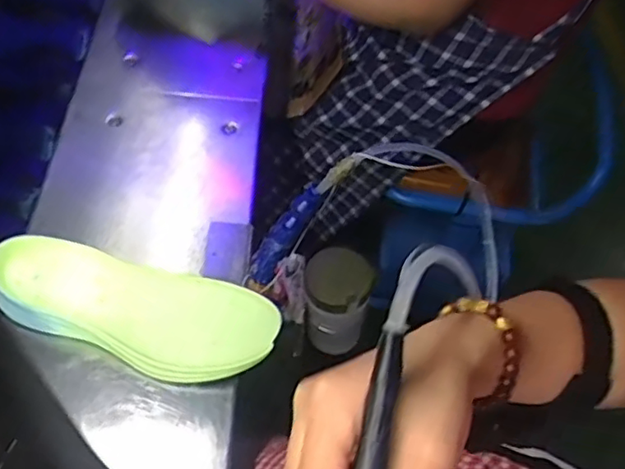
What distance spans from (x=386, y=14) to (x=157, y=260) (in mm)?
431

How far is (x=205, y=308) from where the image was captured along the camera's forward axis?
0.615 metres

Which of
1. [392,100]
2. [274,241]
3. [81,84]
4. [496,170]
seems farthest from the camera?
[496,170]

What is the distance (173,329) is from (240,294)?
0.235 feet

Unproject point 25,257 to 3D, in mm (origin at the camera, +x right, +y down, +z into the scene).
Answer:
(-279, 23, 605)

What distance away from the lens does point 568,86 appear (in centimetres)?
98.0

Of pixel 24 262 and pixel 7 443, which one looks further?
pixel 24 262

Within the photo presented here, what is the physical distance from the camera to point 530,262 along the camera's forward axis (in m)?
1.698

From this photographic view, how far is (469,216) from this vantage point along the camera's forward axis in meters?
1.074

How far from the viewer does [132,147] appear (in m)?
0.767

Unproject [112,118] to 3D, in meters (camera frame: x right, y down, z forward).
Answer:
(-0.251, -0.146, 0.787)

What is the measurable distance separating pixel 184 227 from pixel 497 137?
54.5 centimetres

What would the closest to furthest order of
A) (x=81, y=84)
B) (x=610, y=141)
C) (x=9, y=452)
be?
(x=9, y=452) → (x=81, y=84) → (x=610, y=141)

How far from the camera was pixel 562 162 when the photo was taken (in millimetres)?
1158

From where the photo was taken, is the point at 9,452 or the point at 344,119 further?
the point at 344,119

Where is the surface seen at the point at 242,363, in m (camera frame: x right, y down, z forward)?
(-0.065, 0.120, 0.588)

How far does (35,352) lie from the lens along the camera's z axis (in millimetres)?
609

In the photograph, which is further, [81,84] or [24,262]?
[81,84]

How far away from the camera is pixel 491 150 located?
3.374ft

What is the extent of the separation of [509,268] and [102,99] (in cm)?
93.4

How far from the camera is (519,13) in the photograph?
913mm

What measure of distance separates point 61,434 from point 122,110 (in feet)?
2.076

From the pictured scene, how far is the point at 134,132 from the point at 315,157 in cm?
37.2
